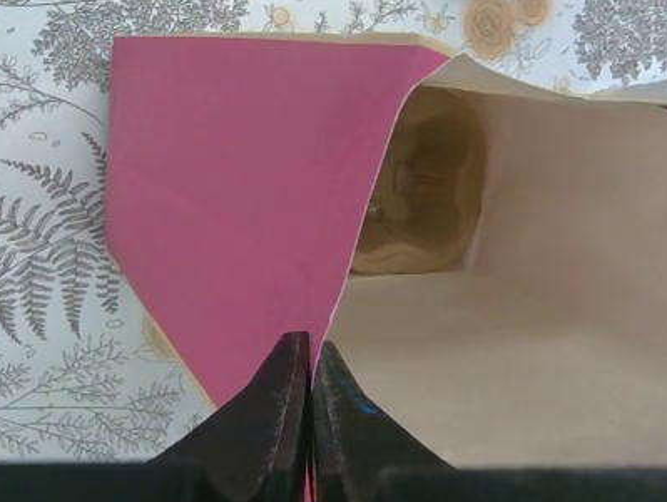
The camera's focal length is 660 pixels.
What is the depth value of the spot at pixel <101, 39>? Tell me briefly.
Approximately 13.8 inches.

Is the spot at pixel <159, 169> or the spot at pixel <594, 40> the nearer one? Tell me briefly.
The spot at pixel <159, 169> is closer.

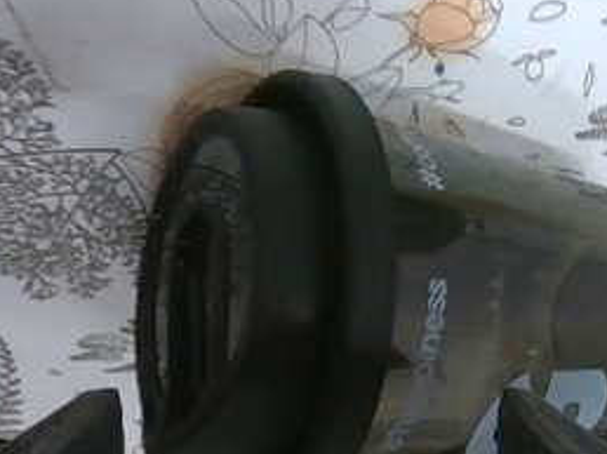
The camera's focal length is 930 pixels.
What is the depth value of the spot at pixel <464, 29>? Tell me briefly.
Approximately 8.3 inches.

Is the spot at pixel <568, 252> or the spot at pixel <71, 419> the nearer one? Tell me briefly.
The spot at pixel <71, 419> is closer.

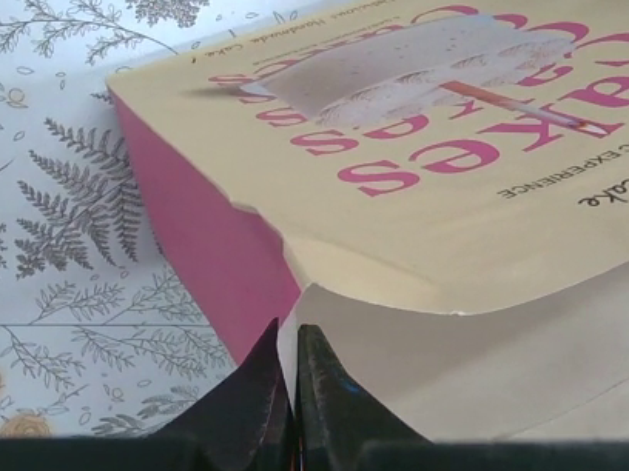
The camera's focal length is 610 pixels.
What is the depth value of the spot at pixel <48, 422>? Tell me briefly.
Approximately 13.7 inches.

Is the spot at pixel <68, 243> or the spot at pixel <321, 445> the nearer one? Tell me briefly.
The spot at pixel <321, 445> is closer.

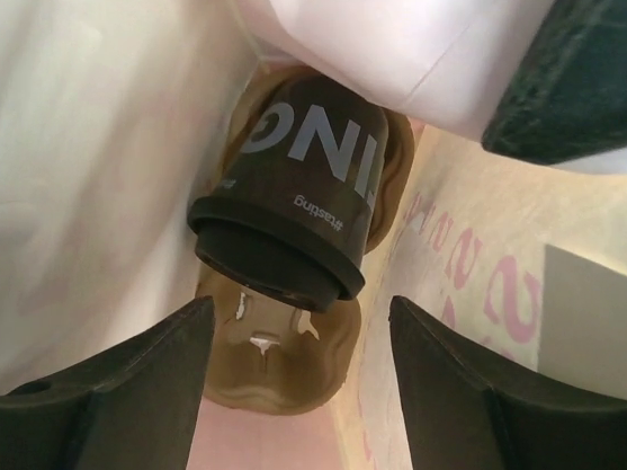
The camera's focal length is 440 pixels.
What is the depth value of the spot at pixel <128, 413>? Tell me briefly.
Approximately 3.1 inches.

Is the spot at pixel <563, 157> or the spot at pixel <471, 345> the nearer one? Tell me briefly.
The spot at pixel <563, 157> is closer.

